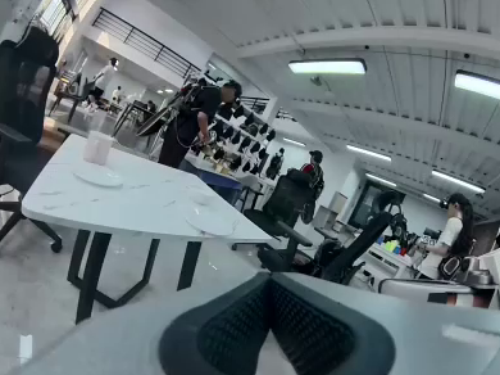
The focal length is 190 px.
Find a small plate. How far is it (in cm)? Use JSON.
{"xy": [201, 218], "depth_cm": 58.0}
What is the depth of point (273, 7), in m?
2.03
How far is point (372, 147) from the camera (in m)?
4.92
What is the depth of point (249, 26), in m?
2.64
